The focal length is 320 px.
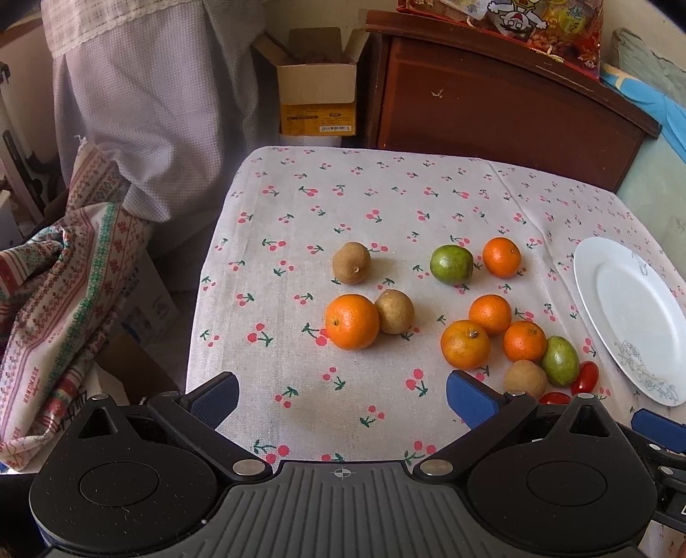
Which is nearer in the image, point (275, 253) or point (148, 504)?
point (148, 504)

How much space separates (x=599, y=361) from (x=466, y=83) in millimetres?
336

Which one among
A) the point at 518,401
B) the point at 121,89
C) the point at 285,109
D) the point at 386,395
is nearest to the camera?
the point at 518,401

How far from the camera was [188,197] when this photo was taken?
1.277ft

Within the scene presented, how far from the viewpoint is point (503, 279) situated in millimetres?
241

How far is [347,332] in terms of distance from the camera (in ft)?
0.574

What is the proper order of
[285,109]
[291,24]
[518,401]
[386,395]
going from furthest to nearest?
1. [291,24]
2. [285,109]
3. [386,395]
4. [518,401]

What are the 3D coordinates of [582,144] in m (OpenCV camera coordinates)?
(0.358, -0.229, 0.340)

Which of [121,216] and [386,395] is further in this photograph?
[121,216]

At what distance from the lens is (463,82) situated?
30.5 cm

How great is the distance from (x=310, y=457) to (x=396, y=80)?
38.8 centimetres

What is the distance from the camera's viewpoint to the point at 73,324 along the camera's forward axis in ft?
0.805

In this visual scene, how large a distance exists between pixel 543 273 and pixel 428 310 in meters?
0.124

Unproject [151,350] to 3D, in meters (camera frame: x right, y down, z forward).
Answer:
(-0.354, 0.097, 0.508)

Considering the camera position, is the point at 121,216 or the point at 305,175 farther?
the point at 121,216

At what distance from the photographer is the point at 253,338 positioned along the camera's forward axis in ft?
0.626

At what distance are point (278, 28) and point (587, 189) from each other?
0.712 metres

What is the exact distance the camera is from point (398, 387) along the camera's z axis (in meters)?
0.180

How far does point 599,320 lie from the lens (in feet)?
0.672

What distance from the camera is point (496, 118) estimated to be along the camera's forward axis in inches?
13.22

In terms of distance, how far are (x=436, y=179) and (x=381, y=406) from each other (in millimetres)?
252

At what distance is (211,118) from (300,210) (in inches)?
9.52

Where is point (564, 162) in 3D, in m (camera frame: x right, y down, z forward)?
(0.335, -0.204, 0.371)
